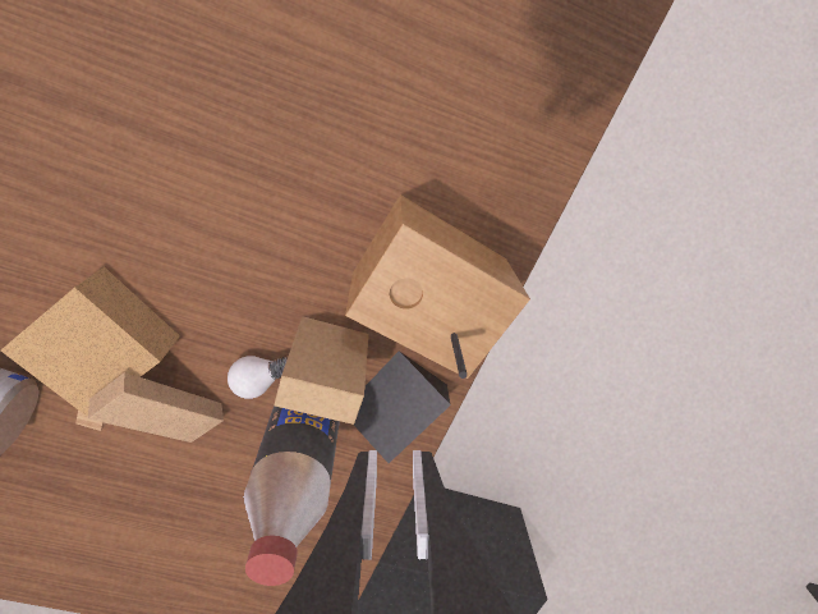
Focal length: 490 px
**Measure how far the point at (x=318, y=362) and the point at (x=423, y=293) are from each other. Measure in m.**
0.102 m

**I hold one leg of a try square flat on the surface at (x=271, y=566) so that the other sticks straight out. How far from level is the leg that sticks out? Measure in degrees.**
90 deg

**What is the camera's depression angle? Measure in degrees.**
64 deg

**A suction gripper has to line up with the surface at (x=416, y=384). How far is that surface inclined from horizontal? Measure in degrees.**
28 deg

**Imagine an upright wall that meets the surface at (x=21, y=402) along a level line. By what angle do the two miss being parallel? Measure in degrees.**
0 deg

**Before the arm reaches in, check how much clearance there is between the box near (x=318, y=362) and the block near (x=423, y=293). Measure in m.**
0.044 m

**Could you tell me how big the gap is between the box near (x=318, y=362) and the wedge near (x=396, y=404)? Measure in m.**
0.022 m

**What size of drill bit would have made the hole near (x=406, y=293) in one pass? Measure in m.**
0.023 m

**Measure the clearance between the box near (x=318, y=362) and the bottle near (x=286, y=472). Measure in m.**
0.025 m

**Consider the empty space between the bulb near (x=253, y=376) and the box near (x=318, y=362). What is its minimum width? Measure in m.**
0.007 m

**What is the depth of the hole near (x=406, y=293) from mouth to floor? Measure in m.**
0.005 m

